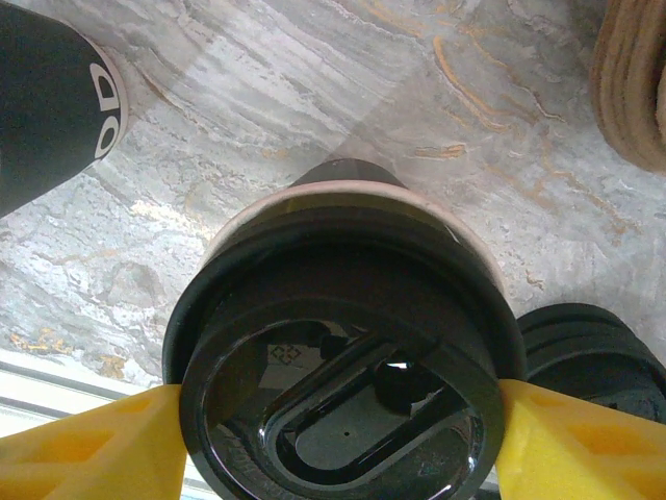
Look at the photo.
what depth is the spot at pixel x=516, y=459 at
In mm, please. 78 mm
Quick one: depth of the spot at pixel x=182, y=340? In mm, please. 95 mm
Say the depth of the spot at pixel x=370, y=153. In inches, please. 7.8 in
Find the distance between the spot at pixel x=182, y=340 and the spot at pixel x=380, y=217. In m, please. 0.054 m
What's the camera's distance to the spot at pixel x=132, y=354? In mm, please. 249 mm
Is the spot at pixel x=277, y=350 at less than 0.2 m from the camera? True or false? true
